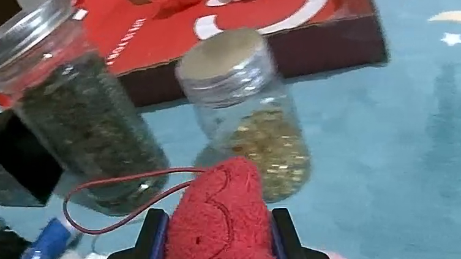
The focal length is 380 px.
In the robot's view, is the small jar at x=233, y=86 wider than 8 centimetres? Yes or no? no
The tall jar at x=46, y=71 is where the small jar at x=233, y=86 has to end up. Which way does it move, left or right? left
